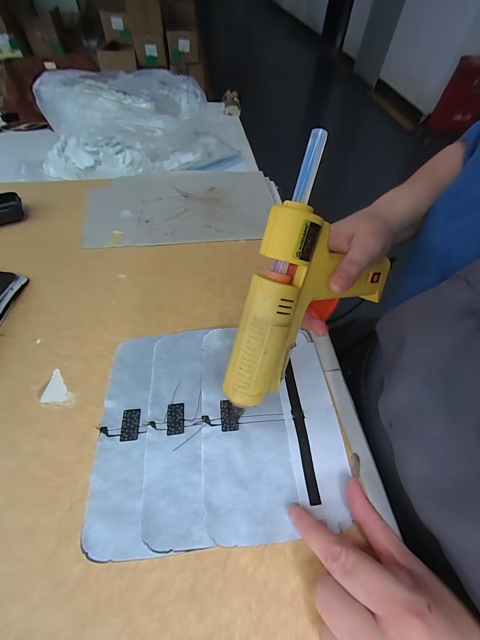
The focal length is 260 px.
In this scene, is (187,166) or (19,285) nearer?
(19,285)

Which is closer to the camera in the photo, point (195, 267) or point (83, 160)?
point (195, 267)

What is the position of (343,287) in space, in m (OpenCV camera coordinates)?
(0.082, -0.025, 0.209)

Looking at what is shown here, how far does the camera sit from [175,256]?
1.263ft

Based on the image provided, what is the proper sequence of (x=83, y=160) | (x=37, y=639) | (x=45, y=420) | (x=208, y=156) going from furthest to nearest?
(x=208, y=156) > (x=83, y=160) > (x=45, y=420) > (x=37, y=639)

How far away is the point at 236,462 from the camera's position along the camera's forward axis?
0.768 ft

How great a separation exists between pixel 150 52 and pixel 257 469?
2.877 metres

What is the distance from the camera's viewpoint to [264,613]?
18.4cm

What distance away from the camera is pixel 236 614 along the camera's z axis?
7.24 inches

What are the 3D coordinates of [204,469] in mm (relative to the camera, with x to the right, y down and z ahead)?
(-31, 131, 232)

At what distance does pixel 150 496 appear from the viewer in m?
0.219

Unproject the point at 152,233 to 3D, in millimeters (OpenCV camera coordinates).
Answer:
(-134, -132, 403)

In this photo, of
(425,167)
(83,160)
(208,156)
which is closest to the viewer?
(425,167)

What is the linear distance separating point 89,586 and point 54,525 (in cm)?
5.2

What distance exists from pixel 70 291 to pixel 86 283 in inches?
0.87

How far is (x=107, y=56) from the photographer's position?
74.37 inches

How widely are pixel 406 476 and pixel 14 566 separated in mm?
289

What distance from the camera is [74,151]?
0.537m

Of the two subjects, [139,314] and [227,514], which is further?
[139,314]

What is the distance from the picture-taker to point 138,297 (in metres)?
0.343

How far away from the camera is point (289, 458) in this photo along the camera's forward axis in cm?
23.9

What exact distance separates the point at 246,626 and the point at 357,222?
0.323 metres

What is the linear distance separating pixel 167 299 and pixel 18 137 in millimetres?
756
